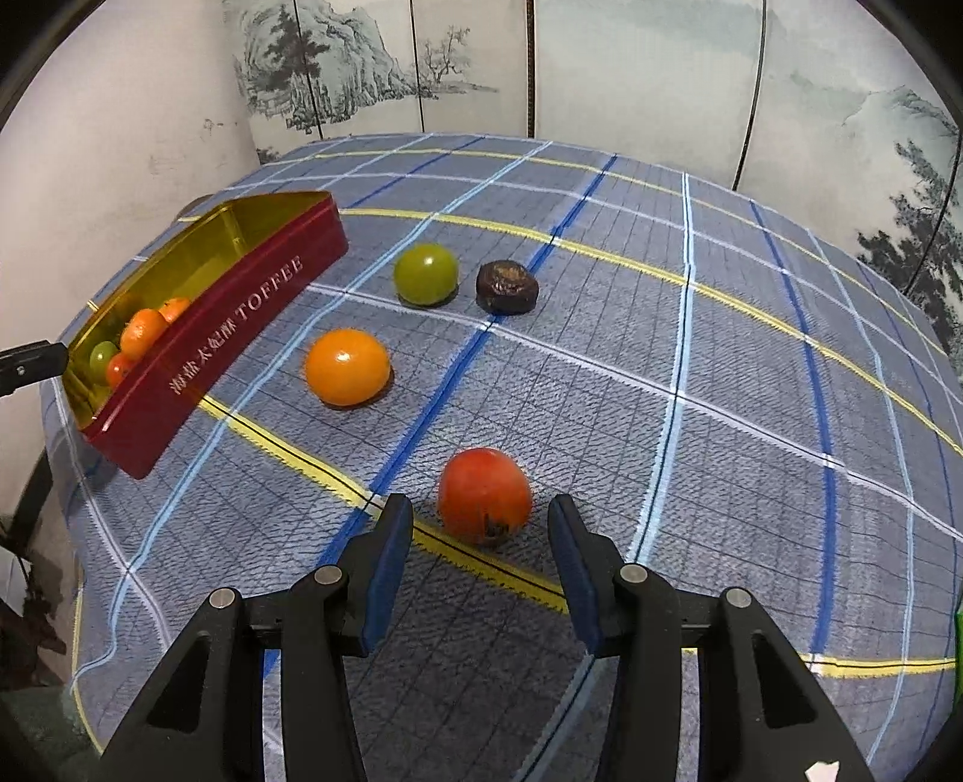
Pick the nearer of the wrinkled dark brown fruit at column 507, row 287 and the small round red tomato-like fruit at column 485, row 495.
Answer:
The small round red tomato-like fruit.
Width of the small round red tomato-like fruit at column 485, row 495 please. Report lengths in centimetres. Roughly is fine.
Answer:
3 cm.
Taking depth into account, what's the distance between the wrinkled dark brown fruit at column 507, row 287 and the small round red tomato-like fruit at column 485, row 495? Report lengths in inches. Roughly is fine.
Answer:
5 in.
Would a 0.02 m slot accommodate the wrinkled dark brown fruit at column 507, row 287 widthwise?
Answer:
Nope.
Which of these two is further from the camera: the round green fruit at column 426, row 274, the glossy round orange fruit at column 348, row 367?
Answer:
The round green fruit.
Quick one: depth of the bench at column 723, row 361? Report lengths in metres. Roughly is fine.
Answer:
0.18 m.
